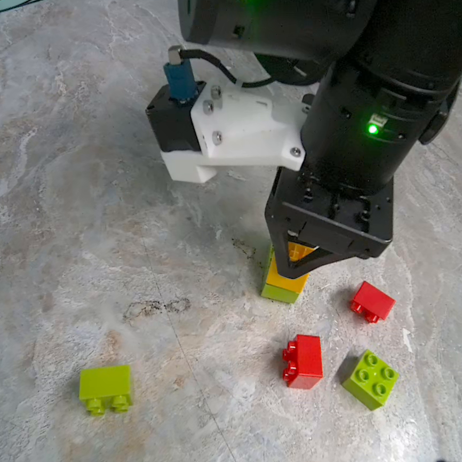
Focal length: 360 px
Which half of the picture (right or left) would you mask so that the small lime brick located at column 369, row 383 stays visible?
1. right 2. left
2
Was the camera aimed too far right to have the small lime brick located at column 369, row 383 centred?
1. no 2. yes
1
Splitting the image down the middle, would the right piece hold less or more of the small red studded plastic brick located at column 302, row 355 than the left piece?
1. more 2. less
1
